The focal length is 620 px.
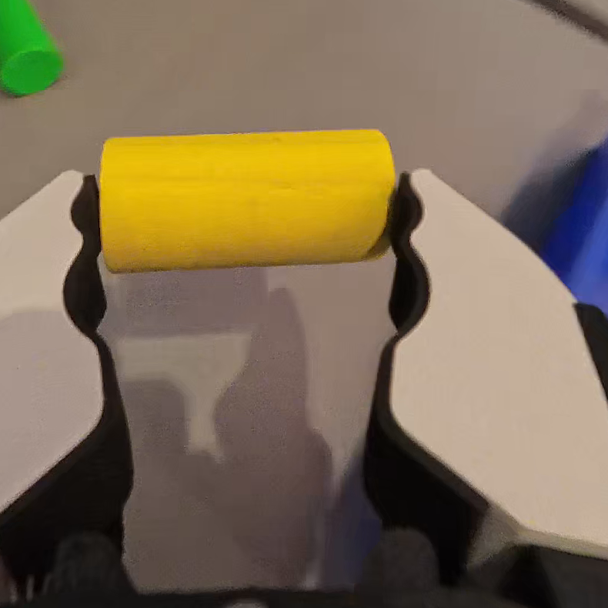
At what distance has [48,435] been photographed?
0.073 m

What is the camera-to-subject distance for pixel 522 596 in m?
0.070

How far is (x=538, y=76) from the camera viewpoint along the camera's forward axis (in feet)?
1.211

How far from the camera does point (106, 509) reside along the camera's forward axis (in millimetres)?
80

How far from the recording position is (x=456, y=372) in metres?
0.084

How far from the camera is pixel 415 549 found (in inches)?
2.58

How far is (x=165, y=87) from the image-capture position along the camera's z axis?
31.1 centimetres
